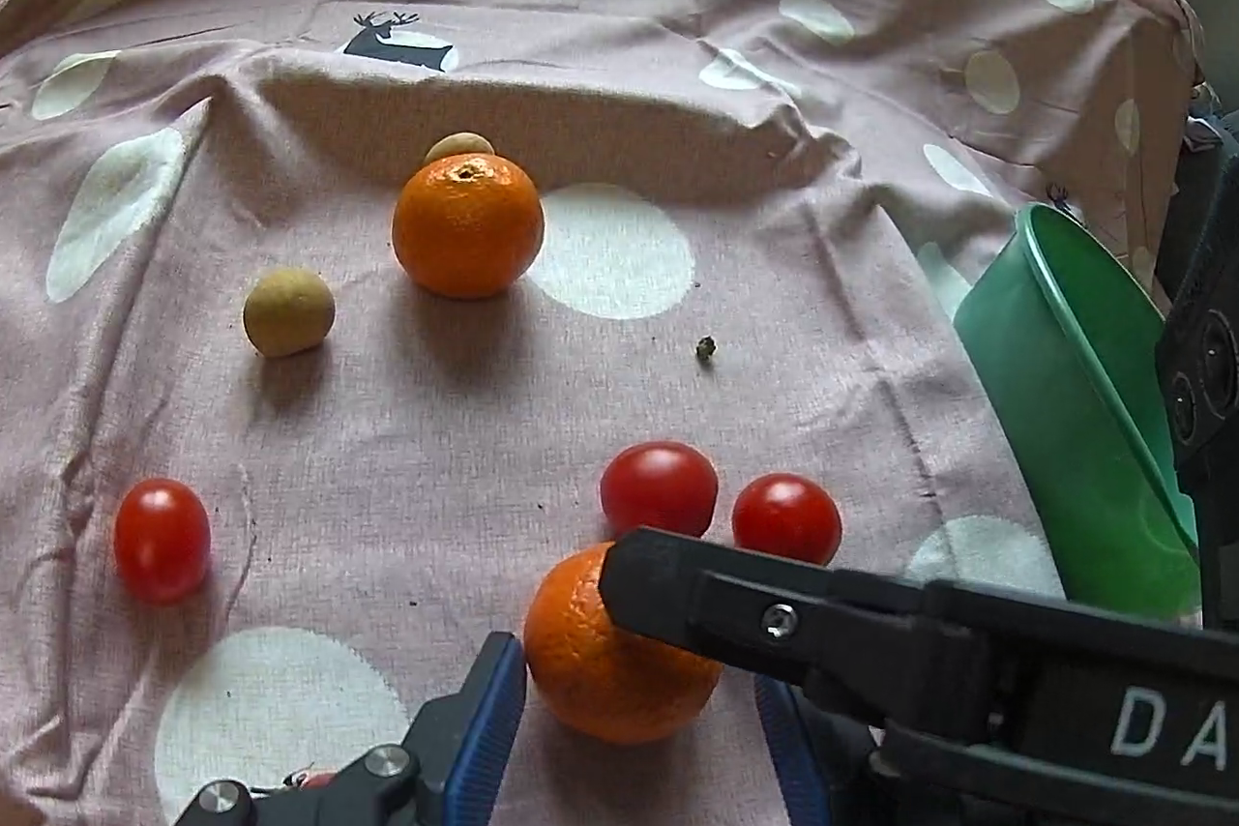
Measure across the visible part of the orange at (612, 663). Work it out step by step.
Physical span ~ 3.9 cm
Opposite edges: (540, 585), (675, 731)
Span in the image = sqrt((675 - 540)**2 + (731 - 585)**2) = 199 px
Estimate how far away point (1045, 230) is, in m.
0.21
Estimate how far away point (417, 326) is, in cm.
16.2
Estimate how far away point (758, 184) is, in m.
0.23
